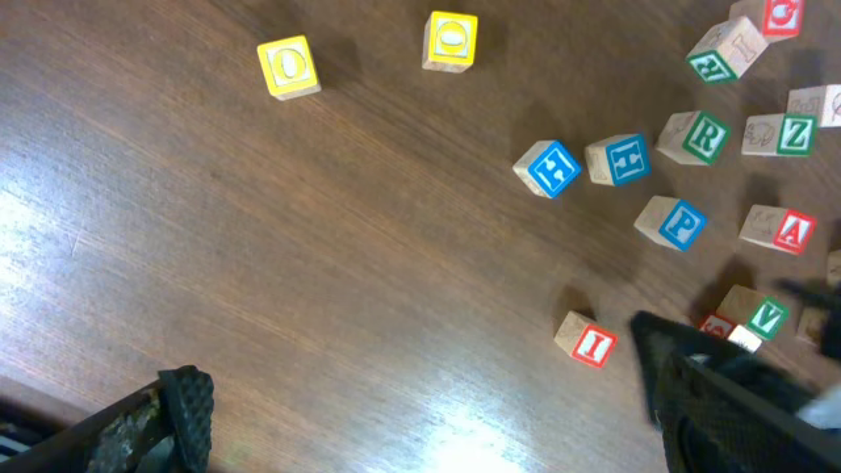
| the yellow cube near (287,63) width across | 3.1 centimetres |
